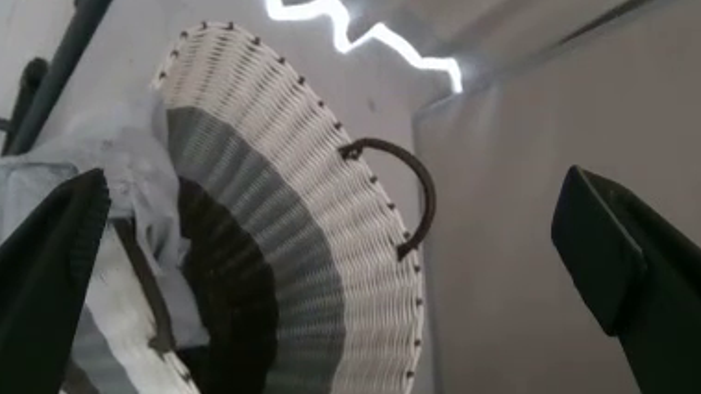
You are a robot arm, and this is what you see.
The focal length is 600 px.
depth diff the surface at (559, 45) - the surface at (359, 174): 0.6 metres.
the surface at (348, 12) distance from lens: 1.5 metres.
the surface at (492, 26) or the surface at (459, 363) farther away: The surface at (492, 26).
